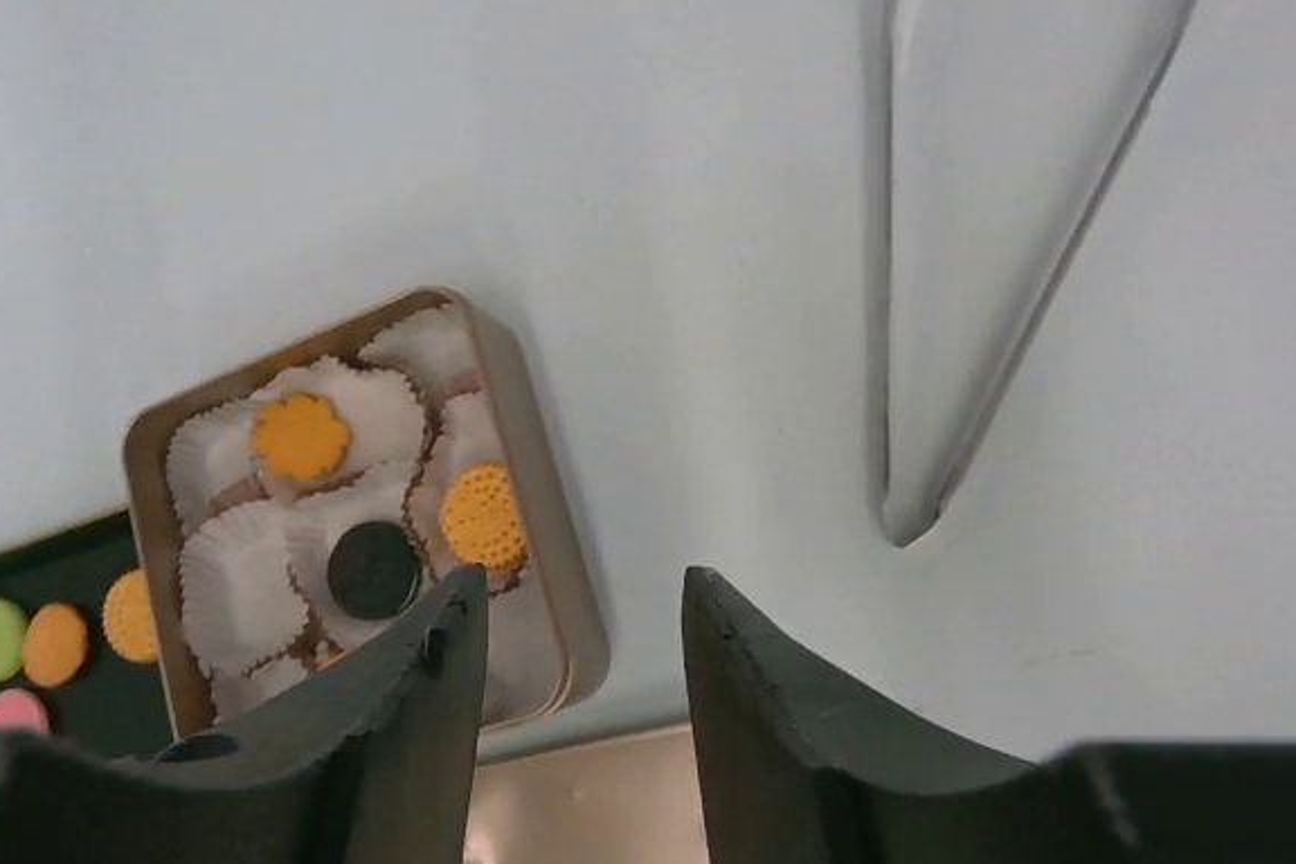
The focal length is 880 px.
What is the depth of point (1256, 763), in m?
0.034
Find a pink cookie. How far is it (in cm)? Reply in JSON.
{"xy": [16, 709], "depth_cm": 46.4}
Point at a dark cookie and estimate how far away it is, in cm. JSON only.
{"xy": [372, 570], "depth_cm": 40.6}
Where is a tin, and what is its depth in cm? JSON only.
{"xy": [547, 502], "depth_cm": 37.5}
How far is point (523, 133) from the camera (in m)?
0.421
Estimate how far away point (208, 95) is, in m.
0.481
